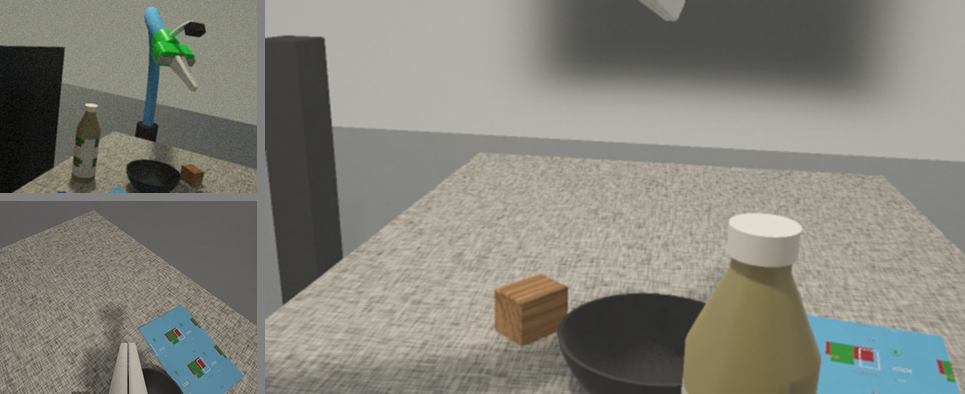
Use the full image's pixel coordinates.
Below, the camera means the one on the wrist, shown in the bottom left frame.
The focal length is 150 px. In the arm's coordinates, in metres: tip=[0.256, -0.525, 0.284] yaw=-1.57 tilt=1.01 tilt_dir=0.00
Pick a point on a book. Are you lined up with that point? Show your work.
Book: at (189, 354)
Where the gripper would land, going straight down: (127, 380)
Offset right in the image ≈ 0.145 m
Offset up in the image ≈ 0.055 m
Image right, in the arm's axes = (cos(yaw), sin(yaw)) = (cos(-1.57), sin(-1.57)) = (0.001, -1.000)
Image up, in the arm's axes = (-sin(yaw), cos(yaw)) = (1.000, 0.001)
Move = offset right * image right + offset up * image up = 0.145 * (0.001, -1.000) + 0.055 * (1.000, 0.001) = (0.055, -0.145) m
Goal = tip + move = (0.256, -0.525) + (0.055, -0.145) = (0.311, -0.670) m
Distance to move = sqrt(0.055^2 + (-0.145)^2) = 0.155 m
Lined up (within 0.02 m)? 0.155 >= 0.02, so no
